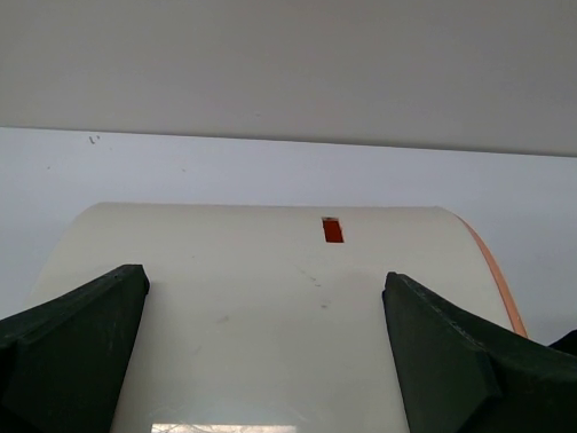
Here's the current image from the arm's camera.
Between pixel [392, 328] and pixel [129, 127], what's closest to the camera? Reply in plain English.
I'd say pixel [392, 328].

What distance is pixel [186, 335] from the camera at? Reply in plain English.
0.141 metres from the camera.

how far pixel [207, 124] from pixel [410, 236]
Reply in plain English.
Straight line: 0.429 metres.

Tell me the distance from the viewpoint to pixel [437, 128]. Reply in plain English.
Around 0.570 metres.

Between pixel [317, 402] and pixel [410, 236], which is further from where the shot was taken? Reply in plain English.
Pixel [410, 236] is the farther one.

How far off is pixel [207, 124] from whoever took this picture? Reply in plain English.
That's 0.560 metres.

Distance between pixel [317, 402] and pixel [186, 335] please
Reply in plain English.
My estimate is 0.046 metres.

